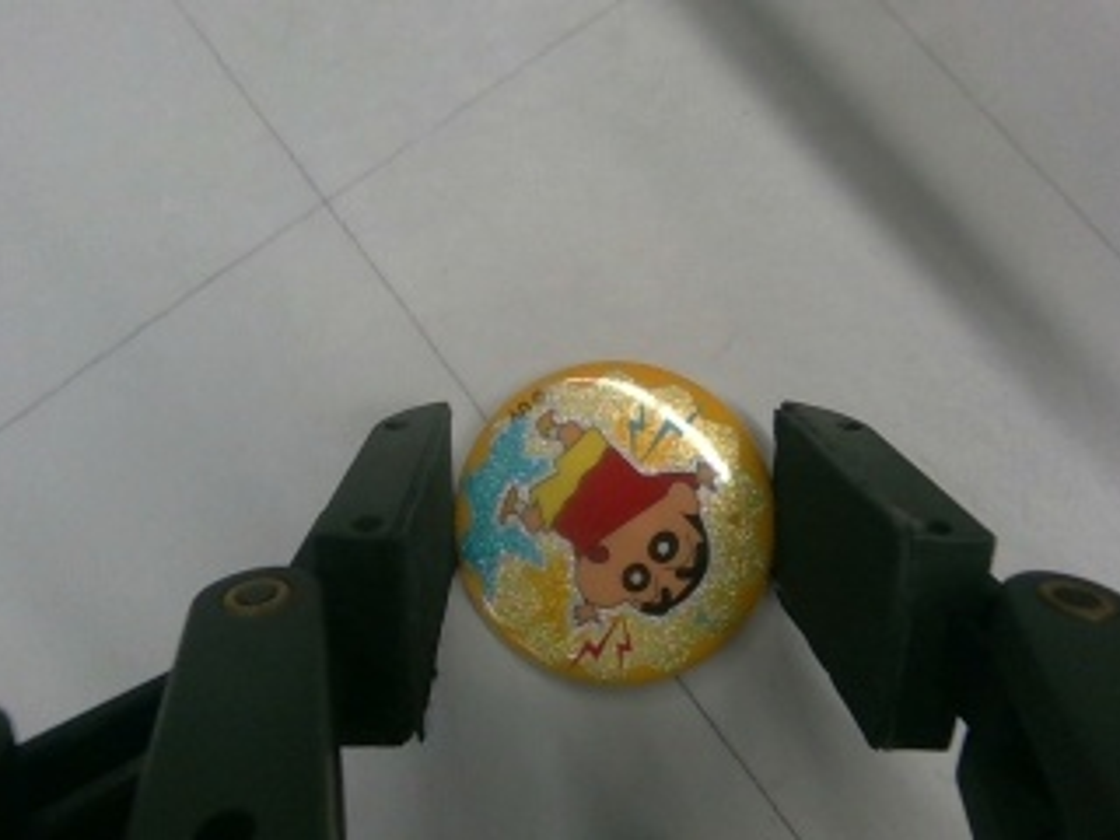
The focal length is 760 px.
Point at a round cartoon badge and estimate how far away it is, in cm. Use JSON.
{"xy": [614, 495], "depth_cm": 8.6}
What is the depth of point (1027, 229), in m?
0.12
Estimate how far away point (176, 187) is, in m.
0.12
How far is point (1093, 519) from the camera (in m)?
0.11
